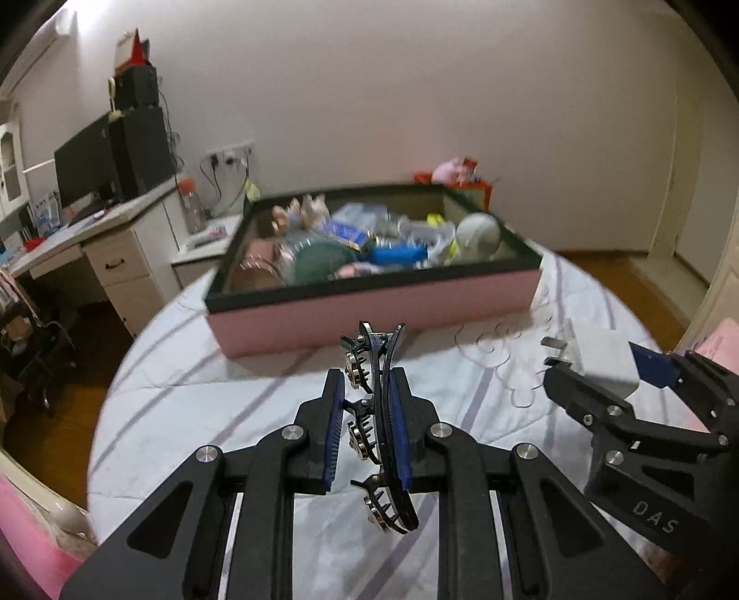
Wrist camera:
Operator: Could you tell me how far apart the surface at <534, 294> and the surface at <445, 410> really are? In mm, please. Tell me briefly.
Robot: approx 143 mm
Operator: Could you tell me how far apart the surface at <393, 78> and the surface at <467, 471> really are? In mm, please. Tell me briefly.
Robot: approx 1355 mm
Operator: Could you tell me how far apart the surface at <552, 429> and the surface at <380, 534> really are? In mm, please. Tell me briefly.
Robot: approx 125 mm
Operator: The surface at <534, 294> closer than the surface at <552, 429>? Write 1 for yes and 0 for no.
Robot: 0
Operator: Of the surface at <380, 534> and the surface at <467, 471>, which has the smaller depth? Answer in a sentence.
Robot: The surface at <467, 471> is nearer.
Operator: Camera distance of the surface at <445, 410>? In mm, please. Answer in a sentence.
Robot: That's 166 mm.
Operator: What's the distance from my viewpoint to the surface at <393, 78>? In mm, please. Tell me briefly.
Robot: Estimated at 941 mm.
